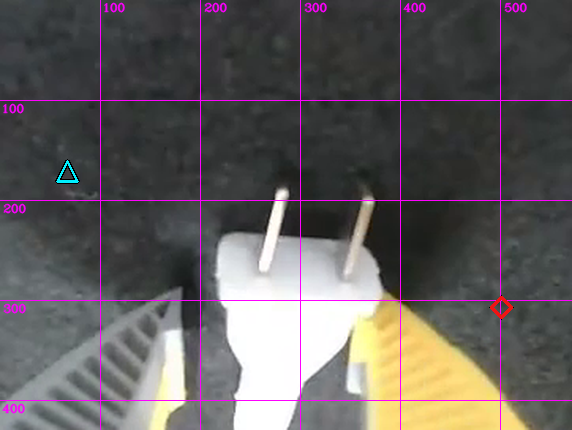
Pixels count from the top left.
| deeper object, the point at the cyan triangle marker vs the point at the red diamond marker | point at the red diamond marker |
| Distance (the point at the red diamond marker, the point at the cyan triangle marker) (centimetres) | 8.6 |
